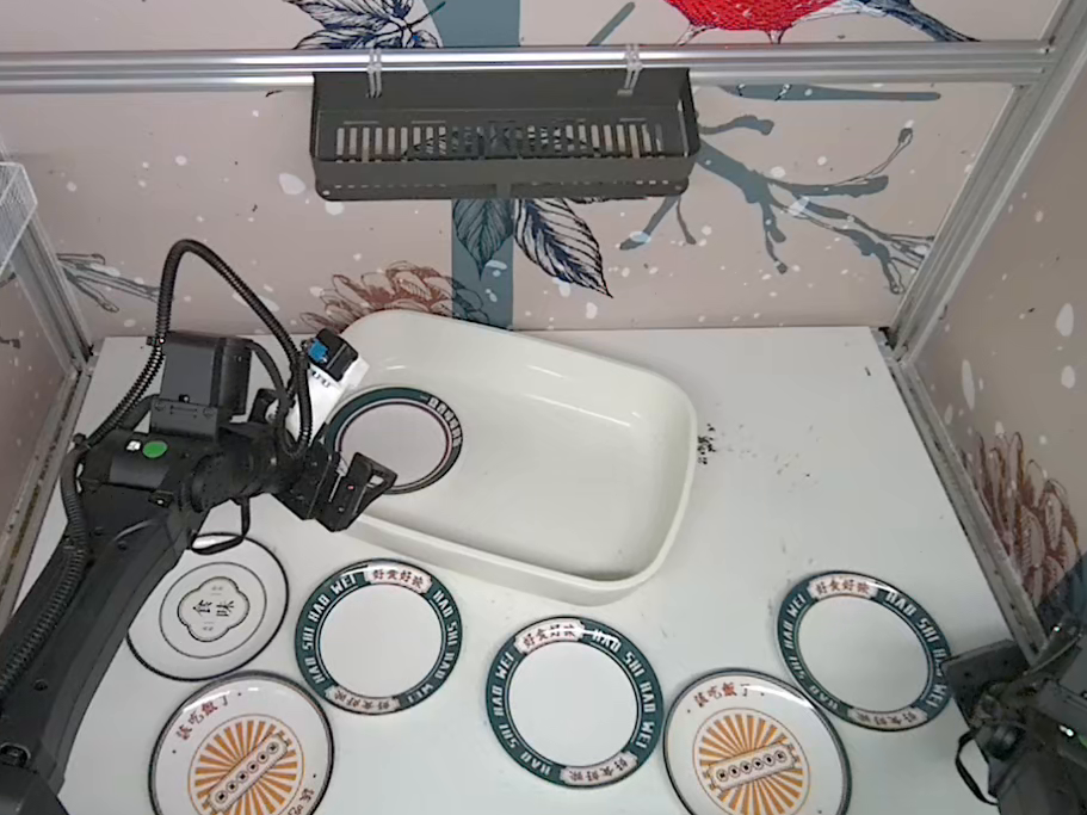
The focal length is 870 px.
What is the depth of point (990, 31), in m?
0.931
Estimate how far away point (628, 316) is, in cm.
125.7
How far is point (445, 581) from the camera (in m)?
0.981
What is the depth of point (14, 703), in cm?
44.0
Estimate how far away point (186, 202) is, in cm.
110.1
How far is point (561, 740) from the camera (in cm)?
87.1
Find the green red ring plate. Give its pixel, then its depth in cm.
(440, 409), 113.0 cm
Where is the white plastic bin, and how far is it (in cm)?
(576, 480), 106.6 cm
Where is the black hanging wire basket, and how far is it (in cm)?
(374, 128), 96.2 cm
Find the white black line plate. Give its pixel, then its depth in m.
(211, 613), 0.964 m
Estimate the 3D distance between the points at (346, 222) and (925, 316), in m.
0.812
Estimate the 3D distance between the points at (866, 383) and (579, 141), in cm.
52.4
